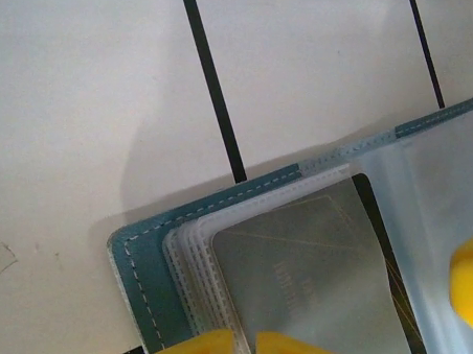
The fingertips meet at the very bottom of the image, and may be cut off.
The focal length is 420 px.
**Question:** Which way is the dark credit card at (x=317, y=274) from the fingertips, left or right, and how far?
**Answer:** 2.0 centimetres to the right

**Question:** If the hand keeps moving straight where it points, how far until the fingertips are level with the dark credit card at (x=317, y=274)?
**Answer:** approximately 2.1 centimetres

